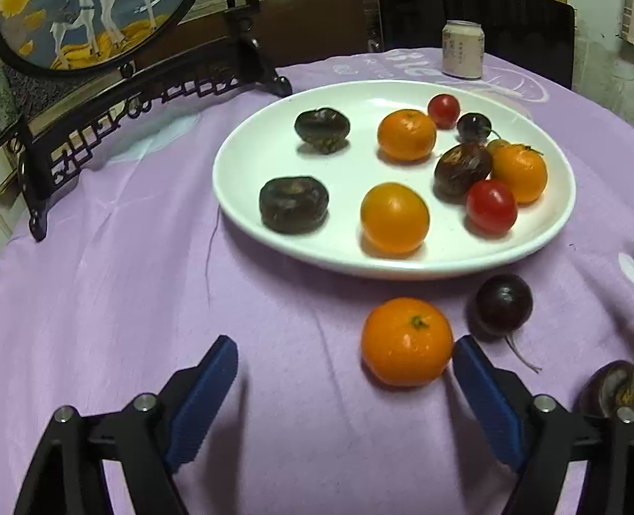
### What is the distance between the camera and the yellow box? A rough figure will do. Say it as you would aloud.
Not in view.

### Does this frame include the dark cherry? (yes/no)
Yes.

### Find the loose mandarin and give the pixel.
x=406, y=341

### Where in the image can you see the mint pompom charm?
Mint pompom charm not found.

### Where in the image can you see the drink can?
x=463, y=49

### Point to a white oval plate.
x=252, y=173

### The point at x=511, y=15 vs the point at x=211, y=310: is the first one nearer the camera? (yes/no)
No.

